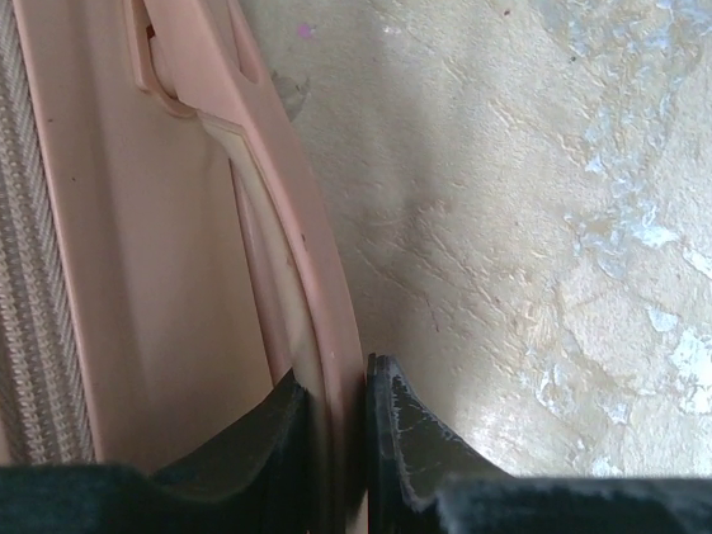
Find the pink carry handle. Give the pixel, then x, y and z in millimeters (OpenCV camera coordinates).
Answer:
(323,284), at (-8, 4, 120)

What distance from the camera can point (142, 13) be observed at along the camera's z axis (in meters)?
0.123

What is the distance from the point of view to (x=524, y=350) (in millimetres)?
179

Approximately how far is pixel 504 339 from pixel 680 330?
0.052 meters

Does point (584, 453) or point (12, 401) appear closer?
point (12, 401)

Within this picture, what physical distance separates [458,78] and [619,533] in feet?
0.536

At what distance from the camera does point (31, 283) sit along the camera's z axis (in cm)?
10.7

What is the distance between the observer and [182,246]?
0.134 m

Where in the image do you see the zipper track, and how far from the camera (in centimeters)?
(12, 246), 10.5 centimeters

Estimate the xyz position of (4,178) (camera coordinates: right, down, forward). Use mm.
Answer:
(-65, -17, 104)

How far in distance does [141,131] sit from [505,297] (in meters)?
0.117

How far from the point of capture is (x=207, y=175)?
13.8 cm

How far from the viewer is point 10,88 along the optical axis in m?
0.103

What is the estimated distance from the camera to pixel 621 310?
167 millimetres

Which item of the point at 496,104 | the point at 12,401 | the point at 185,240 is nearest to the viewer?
the point at 12,401

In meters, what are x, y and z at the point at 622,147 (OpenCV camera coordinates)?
(0.078, -0.035, 0.161)

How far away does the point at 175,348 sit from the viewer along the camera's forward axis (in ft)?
0.432

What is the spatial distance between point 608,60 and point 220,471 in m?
0.153

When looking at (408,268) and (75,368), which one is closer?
(75,368)
